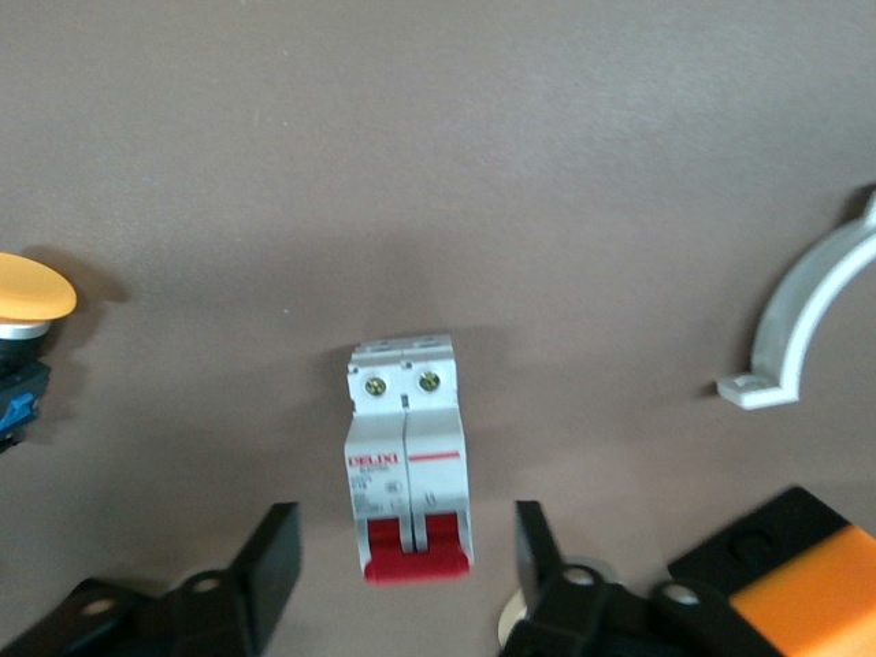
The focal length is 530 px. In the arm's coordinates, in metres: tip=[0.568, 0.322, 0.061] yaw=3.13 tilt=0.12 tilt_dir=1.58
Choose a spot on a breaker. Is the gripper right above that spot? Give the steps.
Breaker: at (405, 456)
Spot straight below the gripper: (406, 523)
Offset right in the picture ≈ 0.001 m
Offset up in the picture ≈ 0.024 m
Picture right, in the arm's axes = (cos(yaw), sin(yaw)) = (cos(3.13), sin(3.13)) = (-1.000, 0.012)
Picture up, in the arm's axes = (-sin(yaw), cos(yaw)) = (-0.012, -1.000)
Move = offset right · picture right + offset up · picture up = 0.001 · (-1.000, 0.012) + 0.024 · (-0.012, -1.000) = (-0.001, -0.024) m
Goal = tip + move = (0.568, 0.322) + (-0.001, -0.024) = (0.567, 0.298) m
Length of the move = √((-0.001)² + (-0.024)²) = 0.024 m
Lined up (within 0.02 m)? 0.024 ≥ 0.02, so no
